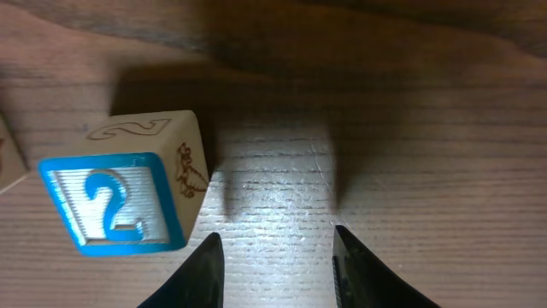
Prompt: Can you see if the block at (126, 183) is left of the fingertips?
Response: Yes

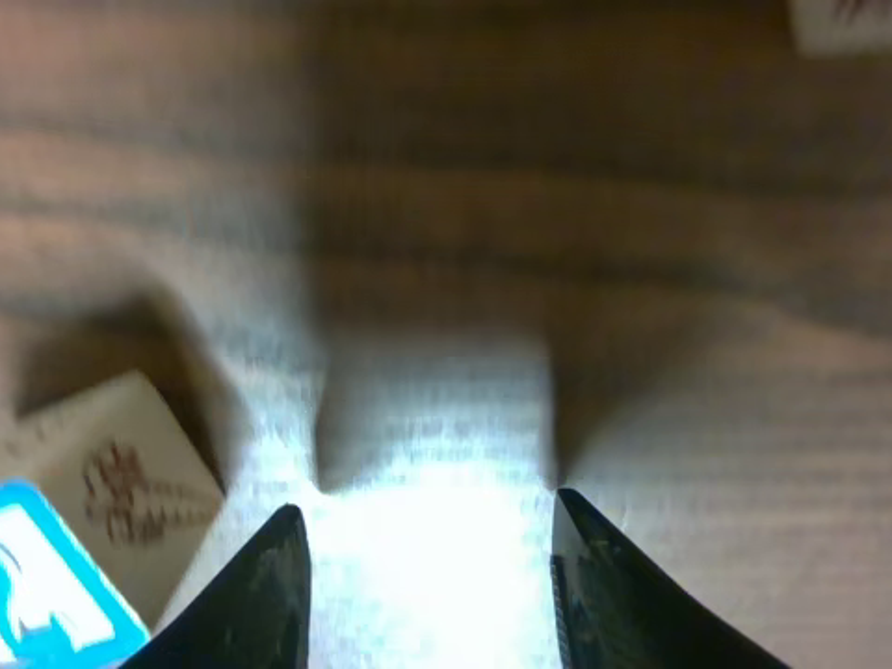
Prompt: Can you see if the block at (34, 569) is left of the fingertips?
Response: Yes

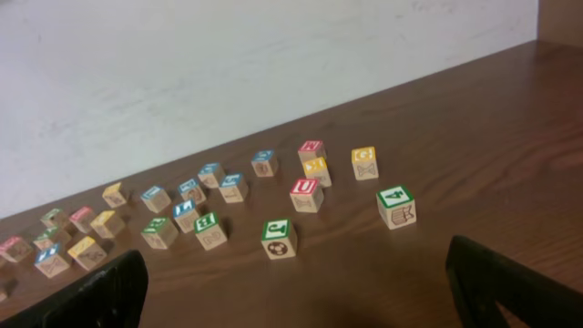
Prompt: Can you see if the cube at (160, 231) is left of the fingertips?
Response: Yes

